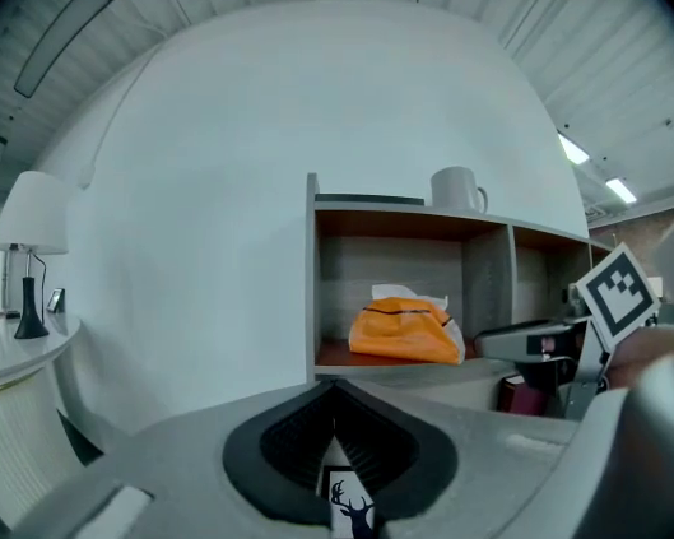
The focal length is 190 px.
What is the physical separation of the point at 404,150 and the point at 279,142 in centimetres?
28.8

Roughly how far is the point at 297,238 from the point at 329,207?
0.485 ft

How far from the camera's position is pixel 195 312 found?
0.364m

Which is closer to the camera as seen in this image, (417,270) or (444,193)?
(444,193)

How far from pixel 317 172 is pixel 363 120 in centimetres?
18.8

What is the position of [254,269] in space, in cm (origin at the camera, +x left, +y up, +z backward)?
(16.7, 0.2, -37.2)

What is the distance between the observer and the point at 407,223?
294mm

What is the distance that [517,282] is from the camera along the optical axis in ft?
0.822

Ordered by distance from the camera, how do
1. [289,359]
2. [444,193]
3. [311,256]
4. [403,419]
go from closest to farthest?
[403,419] < [311,256] < [444,193] < [289,359]

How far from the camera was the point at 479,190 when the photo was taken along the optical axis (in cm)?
31.3

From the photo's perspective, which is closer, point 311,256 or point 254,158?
point 311,256

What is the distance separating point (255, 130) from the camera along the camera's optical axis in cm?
41.0

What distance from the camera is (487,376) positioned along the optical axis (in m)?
0.347

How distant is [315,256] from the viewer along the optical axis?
260 mm

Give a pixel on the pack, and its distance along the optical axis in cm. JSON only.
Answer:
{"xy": [407, 330], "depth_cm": 25.1}

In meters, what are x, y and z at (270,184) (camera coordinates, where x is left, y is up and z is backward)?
(0.143, 0.187, -0.392)

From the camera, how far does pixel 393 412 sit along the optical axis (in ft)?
0.211

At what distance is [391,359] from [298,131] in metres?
0.510
